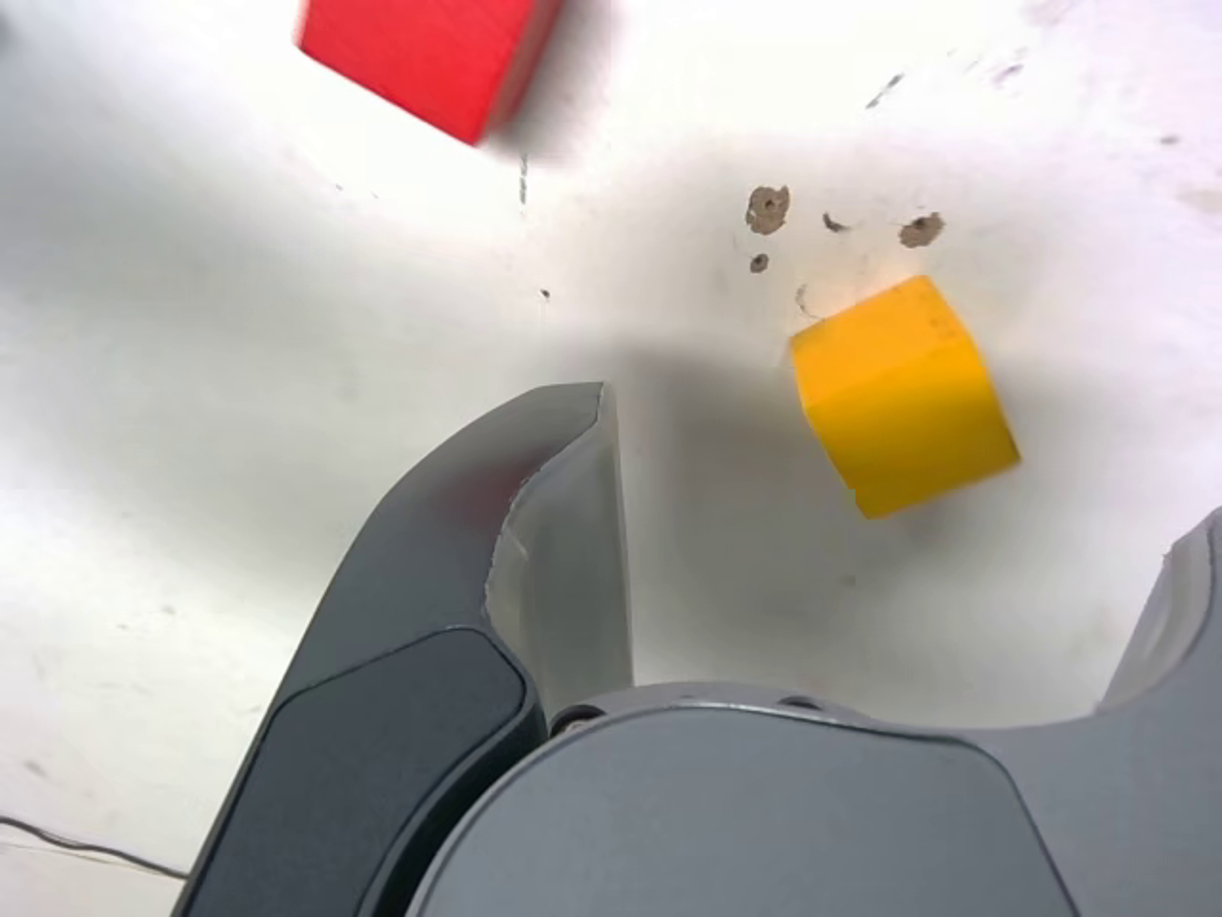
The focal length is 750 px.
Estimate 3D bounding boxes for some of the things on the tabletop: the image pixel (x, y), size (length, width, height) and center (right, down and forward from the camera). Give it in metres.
yellow block: [896, 390], [0.039, 0.039, 0.044], [0.073, -0.018, 0.194] m

